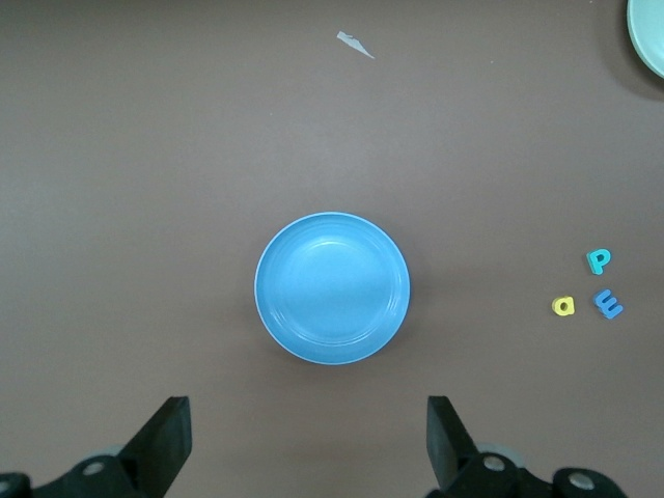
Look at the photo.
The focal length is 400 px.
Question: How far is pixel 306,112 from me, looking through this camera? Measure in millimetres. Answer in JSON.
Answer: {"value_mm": 513}

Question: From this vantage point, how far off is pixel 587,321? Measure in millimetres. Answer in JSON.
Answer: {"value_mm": 532}

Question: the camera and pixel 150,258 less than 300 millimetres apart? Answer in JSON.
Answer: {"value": false}

